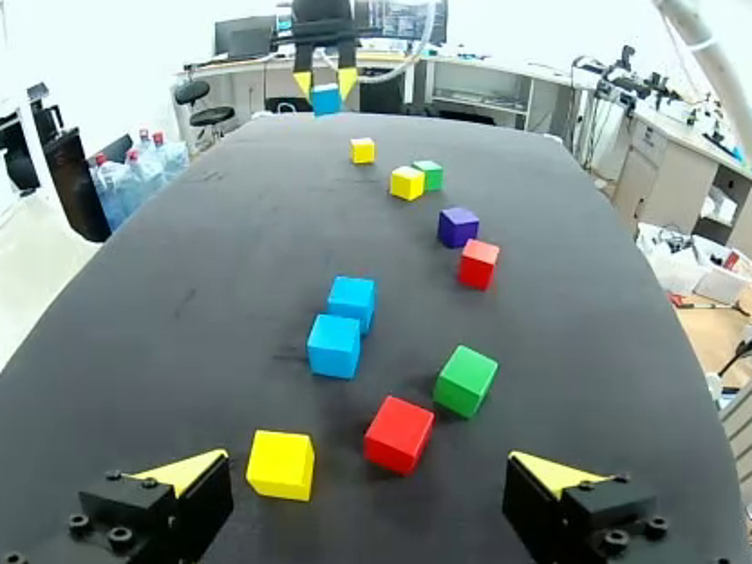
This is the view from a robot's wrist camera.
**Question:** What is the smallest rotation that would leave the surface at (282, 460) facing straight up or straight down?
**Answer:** 1°

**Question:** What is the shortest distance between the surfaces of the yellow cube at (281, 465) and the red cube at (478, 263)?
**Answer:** 8.0 in

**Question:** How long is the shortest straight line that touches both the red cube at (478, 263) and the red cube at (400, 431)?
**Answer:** 6.1 in

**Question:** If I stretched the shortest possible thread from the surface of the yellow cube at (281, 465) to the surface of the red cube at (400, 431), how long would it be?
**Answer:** 1.1 in

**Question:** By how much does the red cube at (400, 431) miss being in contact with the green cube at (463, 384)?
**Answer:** 1.0 in

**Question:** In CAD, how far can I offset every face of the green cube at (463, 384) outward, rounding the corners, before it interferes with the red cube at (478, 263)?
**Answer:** 4.0 in

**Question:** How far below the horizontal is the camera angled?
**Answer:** 40°

